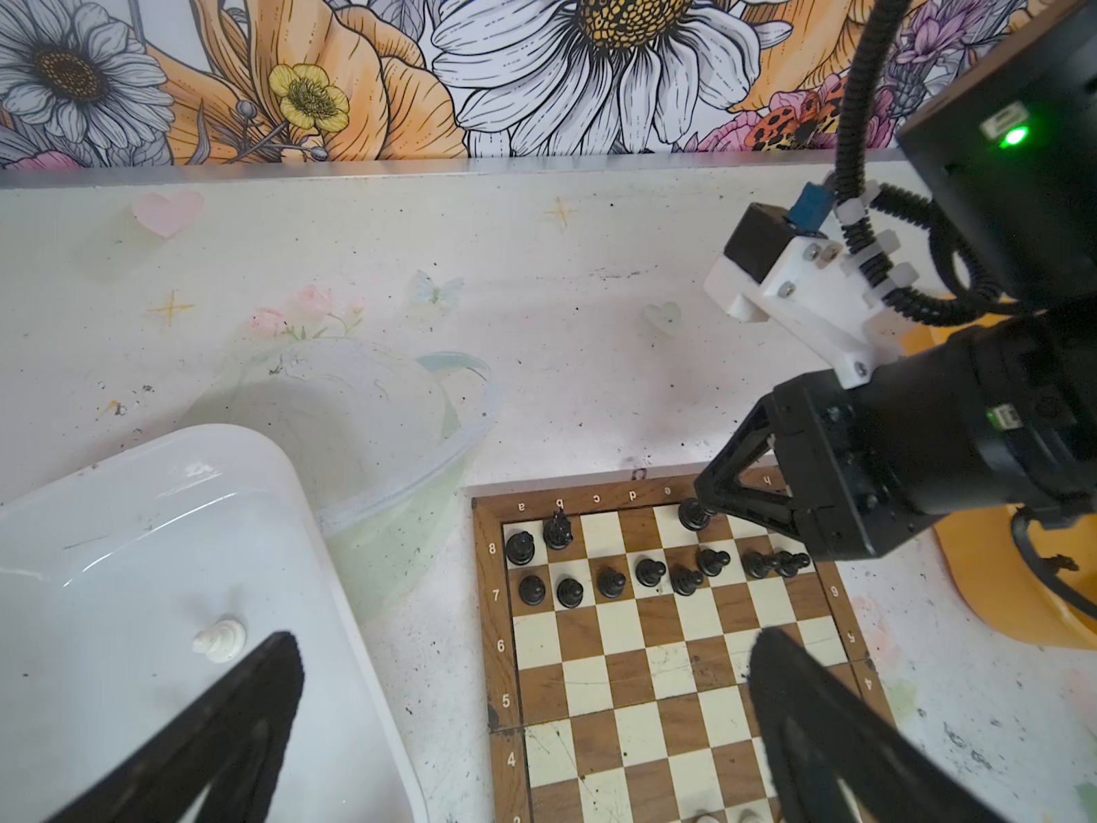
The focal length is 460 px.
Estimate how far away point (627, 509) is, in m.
0.311
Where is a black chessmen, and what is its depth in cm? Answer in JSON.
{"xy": [520, 550], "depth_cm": 27.4}
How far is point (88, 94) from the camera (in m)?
0.371
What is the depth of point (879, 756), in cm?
6.3
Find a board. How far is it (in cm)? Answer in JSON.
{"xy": [624, 735], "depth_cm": 25.5}
